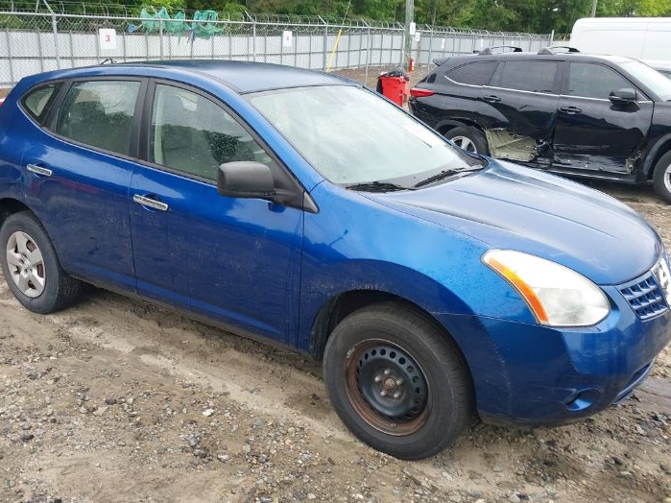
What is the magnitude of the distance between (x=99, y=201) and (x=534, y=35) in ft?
163

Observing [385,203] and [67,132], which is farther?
[67,132]

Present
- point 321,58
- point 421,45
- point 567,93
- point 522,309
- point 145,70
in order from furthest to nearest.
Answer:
point 421,45 → point 321,58 → point 567,93 → point 145,70 → point 522,309

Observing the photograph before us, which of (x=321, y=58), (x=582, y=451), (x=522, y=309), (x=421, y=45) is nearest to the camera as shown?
(x=522, y=309)

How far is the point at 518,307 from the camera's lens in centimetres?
279

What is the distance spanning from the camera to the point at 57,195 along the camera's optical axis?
4.23 metres

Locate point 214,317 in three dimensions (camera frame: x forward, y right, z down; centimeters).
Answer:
(375, -68, 37)

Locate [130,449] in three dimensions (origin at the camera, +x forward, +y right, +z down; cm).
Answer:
(324, -100, 97)

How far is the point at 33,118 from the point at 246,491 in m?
3.00

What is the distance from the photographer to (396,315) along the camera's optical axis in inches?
120

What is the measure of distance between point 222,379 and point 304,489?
1114 millimetres

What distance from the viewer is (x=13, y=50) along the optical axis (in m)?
19.4

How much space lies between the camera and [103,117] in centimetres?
415

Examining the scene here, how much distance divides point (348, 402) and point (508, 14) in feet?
206

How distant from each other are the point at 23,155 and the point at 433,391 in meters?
3.14

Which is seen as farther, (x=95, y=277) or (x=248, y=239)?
(x=95, y=277)

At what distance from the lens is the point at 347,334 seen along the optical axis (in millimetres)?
3197

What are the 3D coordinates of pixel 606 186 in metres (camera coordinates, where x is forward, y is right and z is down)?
(9.82, 3.85, -0.92)

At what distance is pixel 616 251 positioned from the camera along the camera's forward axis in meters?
3.14

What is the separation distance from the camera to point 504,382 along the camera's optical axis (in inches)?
113

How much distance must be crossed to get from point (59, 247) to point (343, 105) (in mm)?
2067

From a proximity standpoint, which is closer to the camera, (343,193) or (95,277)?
(343,193)

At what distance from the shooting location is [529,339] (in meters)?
2.78
